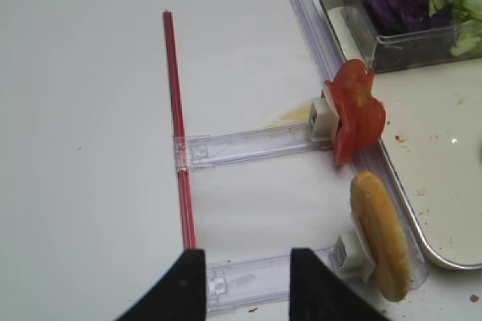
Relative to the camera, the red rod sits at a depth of 366 mm.
